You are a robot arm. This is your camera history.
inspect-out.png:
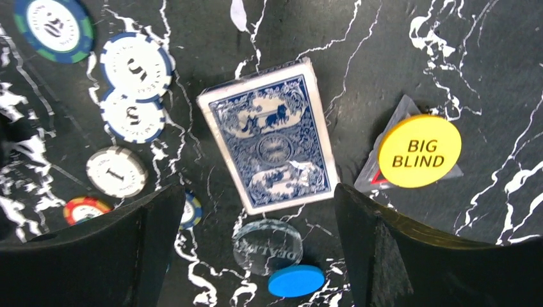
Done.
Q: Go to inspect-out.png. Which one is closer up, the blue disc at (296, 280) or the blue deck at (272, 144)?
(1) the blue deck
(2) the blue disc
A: 1
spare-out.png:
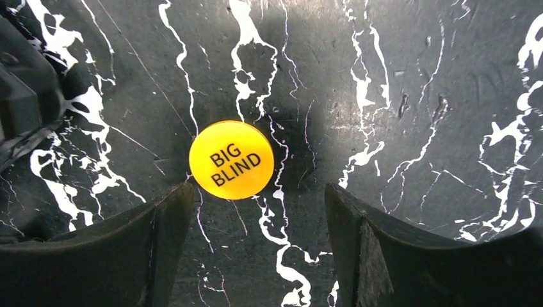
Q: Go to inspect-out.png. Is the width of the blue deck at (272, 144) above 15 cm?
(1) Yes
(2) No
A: 2
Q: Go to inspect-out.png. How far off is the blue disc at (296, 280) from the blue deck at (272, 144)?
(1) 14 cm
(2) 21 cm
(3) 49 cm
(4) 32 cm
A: 1
